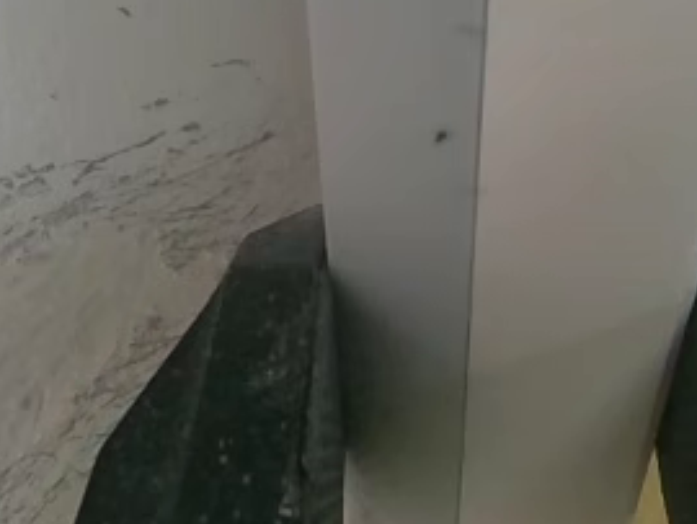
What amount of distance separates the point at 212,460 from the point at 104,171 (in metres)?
0.063

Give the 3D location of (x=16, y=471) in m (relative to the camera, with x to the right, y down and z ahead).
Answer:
(-0.042, 0.026, 0.137)

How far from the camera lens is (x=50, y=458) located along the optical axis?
0.140 m

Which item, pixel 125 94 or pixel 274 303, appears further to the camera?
pixel 125 94

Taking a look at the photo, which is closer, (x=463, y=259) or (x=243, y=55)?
(x=463, y=259)

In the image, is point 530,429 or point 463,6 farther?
point 530,429

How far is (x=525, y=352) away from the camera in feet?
0.248

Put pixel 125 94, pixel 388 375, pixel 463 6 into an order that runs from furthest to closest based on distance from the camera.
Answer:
pixel 125 94
pixel 388 375
pixel 463 6

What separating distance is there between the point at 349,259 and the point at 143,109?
0.178ft

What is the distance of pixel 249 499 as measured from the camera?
6.4cm

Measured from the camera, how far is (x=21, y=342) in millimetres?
124

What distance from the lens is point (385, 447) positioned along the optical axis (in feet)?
0.284

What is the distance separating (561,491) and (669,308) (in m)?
0.022

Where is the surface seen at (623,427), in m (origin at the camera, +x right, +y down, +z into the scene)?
(0.022, 0.013, 0.081)

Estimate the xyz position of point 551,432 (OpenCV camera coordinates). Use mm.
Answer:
(16, 13, 82)

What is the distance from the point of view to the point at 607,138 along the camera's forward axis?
0.210 ft

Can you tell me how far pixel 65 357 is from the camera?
132 mm

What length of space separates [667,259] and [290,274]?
2.8cm

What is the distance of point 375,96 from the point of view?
2.57 inches

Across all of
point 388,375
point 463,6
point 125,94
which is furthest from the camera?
point 125,94

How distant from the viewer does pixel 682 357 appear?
7.8 centimetres

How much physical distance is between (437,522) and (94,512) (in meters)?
0.036
